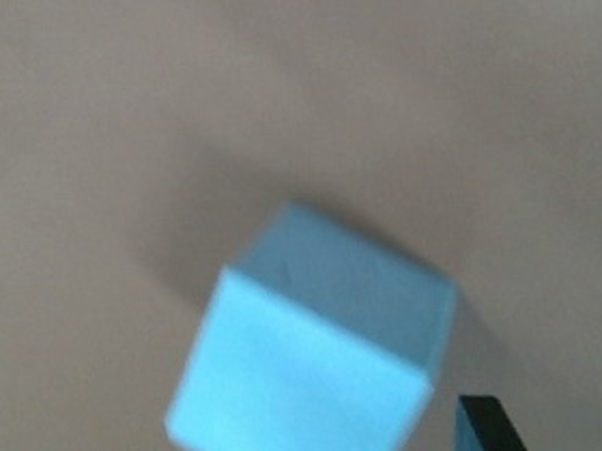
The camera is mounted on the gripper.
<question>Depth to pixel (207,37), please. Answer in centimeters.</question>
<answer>Approximately 26.8 cm.</answer>
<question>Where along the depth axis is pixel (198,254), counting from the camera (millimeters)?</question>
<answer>About 299 mm.</answer>
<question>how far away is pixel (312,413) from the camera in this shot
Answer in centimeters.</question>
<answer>Somewhere near 23.7 cm.</answer>
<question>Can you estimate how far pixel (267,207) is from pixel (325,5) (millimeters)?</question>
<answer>Approximately 72 mm.</answer>
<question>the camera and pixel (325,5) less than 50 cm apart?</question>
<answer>yes</answer>
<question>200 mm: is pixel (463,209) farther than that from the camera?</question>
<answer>yes</answer>
